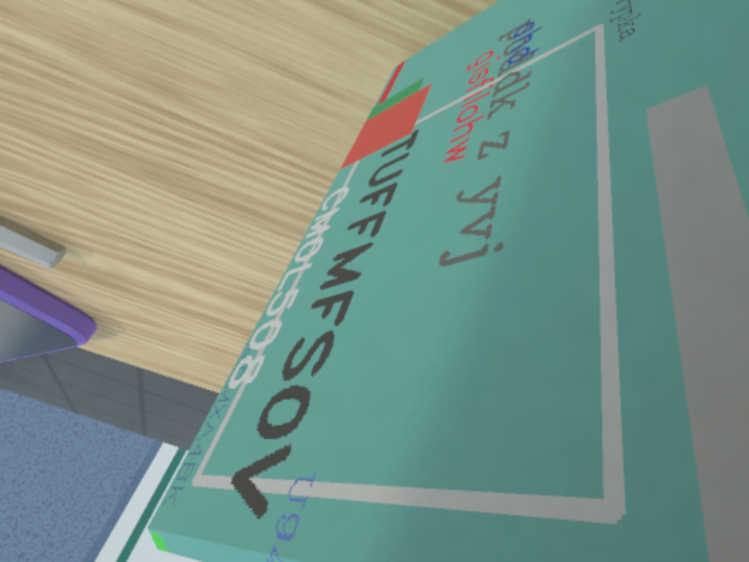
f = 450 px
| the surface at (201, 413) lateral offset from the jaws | 0.117 meters to the left |
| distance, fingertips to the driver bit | 0.108 meters |
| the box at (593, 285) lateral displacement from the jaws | 0.008 meters to the right |
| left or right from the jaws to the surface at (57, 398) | left |
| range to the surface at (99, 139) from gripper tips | 0.087 meters |
